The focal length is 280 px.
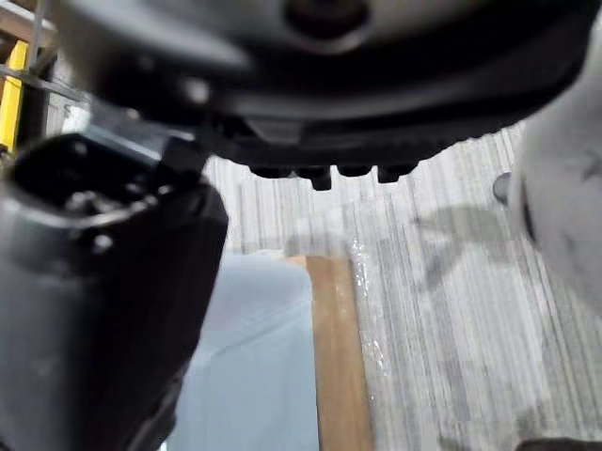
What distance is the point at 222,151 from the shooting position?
2.52 inches

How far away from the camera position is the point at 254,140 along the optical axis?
61 millimetres

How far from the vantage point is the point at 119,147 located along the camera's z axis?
0.060 meters

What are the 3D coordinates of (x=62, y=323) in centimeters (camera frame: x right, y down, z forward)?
(-4.6, 1.7, 5.2)

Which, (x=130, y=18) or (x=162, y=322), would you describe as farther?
(x=162, y=322)

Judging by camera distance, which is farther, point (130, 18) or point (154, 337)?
point (154, 337)

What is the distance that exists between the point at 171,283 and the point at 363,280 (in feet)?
2.208

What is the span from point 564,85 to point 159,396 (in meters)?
0.115

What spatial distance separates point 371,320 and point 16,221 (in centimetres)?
70.5

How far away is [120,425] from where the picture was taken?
0.218 ft

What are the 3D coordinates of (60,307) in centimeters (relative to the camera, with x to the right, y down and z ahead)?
(-4.5, 1.4, 5.1)

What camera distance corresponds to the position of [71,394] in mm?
58

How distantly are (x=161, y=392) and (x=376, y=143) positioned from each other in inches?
3.17

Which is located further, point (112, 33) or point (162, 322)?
point (162, 322)

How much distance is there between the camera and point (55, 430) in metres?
0.061

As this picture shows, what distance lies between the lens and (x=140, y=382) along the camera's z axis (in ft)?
0.221

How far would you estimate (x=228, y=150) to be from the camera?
0.209ft

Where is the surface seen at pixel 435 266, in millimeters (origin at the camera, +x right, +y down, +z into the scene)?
(291, 80, 646)

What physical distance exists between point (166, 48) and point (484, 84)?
0.183 feet

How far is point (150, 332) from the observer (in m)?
0.068
